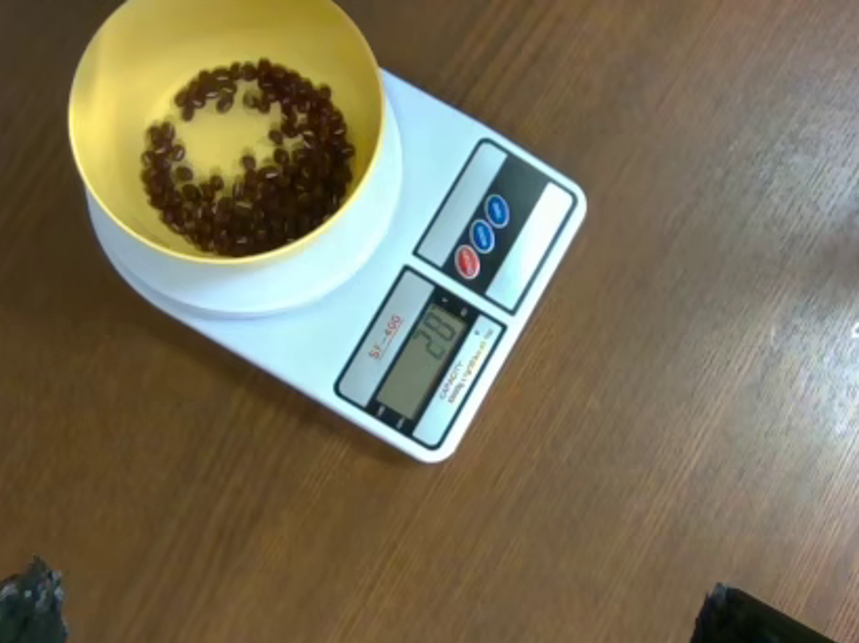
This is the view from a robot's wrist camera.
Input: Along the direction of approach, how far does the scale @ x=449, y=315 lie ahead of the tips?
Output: Approx. 0.225 m.
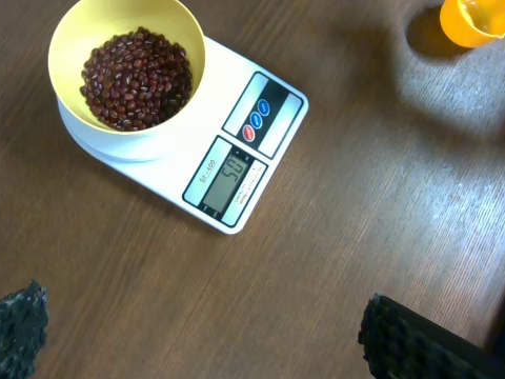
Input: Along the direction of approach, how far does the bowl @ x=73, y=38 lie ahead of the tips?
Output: Approx. 0.228 m.
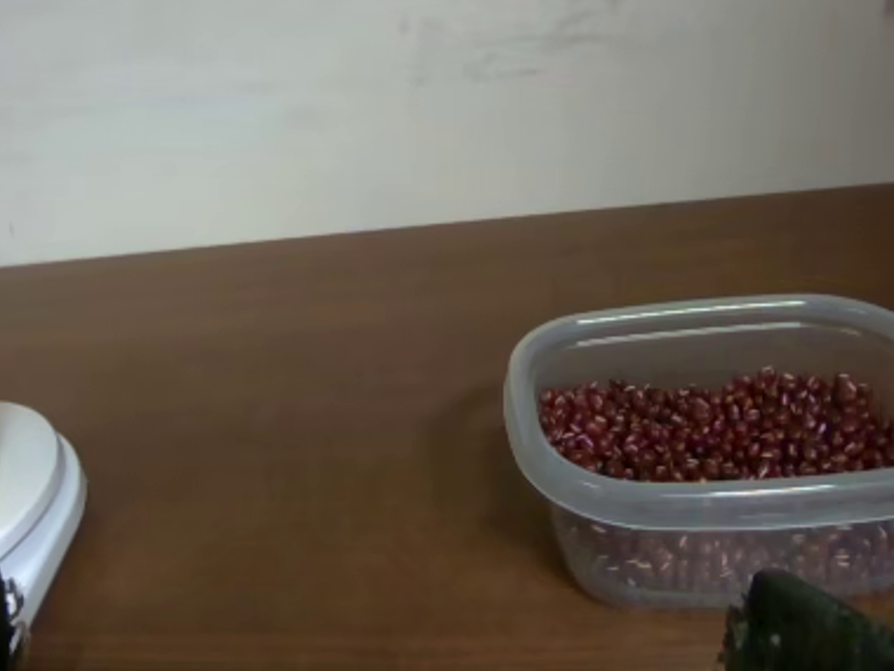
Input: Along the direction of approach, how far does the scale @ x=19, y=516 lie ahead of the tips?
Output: Approx. 0.183 m.
